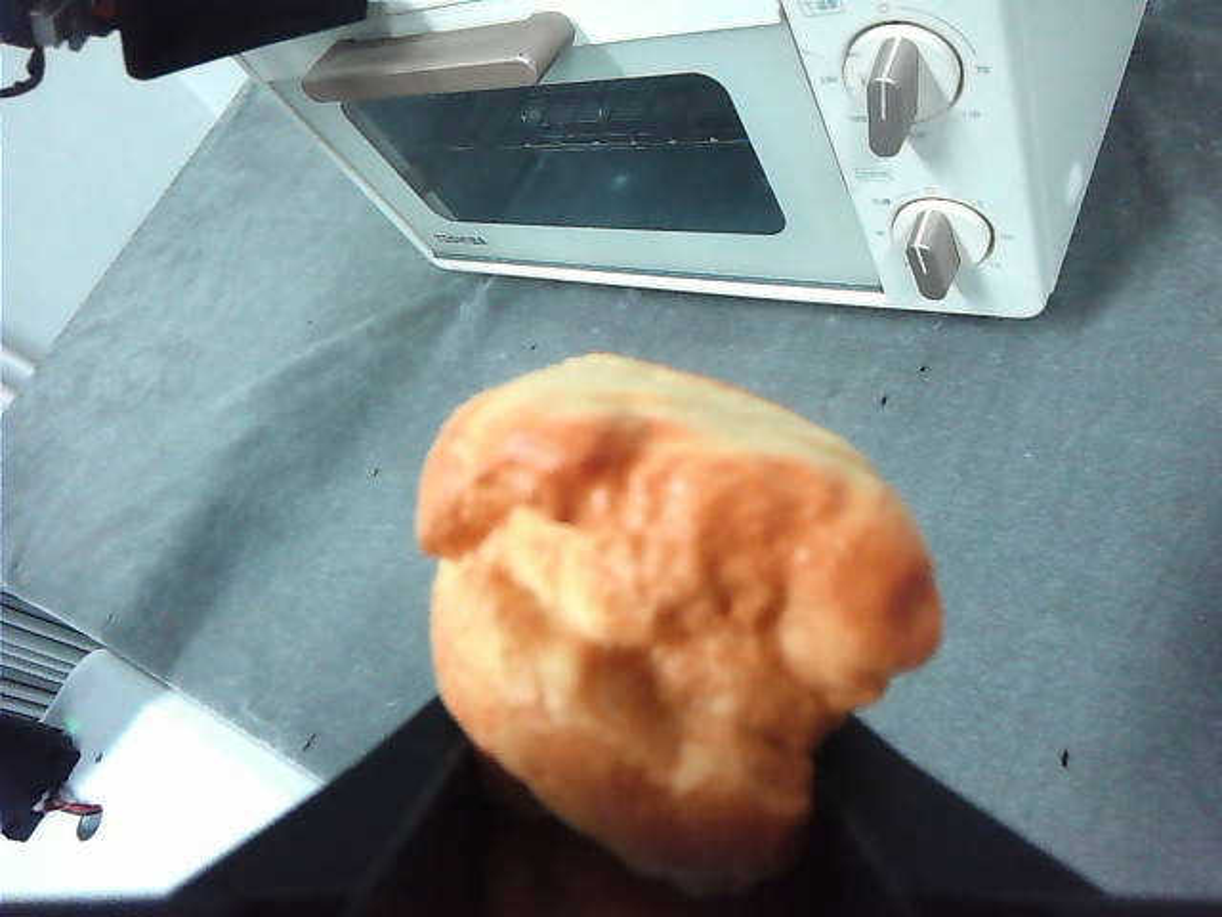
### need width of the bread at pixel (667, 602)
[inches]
About 1.9in.

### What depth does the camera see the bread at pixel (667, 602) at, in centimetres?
About 7.6cm.

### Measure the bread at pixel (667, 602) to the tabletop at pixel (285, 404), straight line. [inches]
About 22.7in.

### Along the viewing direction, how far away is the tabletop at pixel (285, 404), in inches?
About 23.6in.

